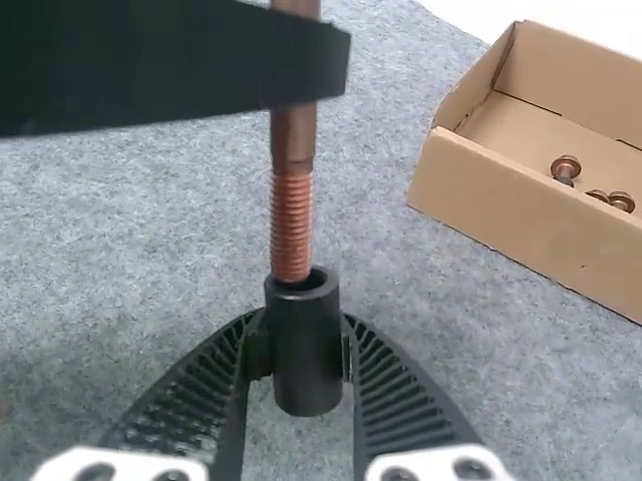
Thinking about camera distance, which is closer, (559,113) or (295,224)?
(295,224)

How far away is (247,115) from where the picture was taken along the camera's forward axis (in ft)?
1.19

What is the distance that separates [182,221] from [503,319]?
0.690 ft

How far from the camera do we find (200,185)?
0.31 m

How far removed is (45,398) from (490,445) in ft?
0.72

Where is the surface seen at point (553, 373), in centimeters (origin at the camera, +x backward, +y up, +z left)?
(-25.8, -7.5, -12.6)

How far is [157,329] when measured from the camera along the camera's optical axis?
9.73 inches

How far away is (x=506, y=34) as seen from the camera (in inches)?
14.60

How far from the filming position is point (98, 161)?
317mm

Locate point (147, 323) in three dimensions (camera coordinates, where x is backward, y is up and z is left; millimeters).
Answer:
(-249, -45, 100)

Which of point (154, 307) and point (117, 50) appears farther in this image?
point (154, 307)

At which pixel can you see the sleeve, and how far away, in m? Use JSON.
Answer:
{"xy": [304, 346], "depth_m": 0.118}

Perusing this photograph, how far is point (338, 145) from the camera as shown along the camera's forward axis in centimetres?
35.5

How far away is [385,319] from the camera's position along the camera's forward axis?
0.27 meters

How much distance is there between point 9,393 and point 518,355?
0.27 meters

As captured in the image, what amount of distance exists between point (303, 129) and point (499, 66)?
1.146ft

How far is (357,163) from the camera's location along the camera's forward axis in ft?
1.13

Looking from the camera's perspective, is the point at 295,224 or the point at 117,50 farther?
the point at 295,224
